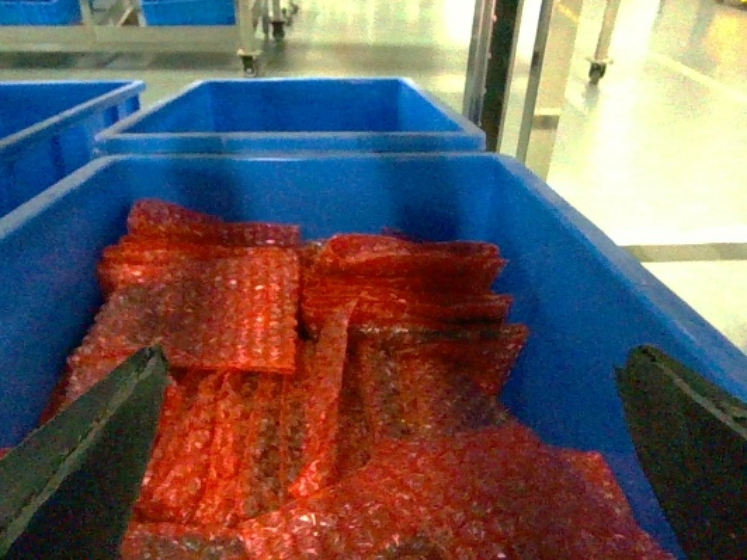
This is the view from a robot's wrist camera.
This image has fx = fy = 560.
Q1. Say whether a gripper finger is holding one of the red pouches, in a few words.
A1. No, neither finger is.

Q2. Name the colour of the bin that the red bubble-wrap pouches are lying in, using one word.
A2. Blue

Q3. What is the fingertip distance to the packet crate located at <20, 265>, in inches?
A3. 11.5

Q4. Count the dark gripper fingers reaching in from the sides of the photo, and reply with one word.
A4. Two

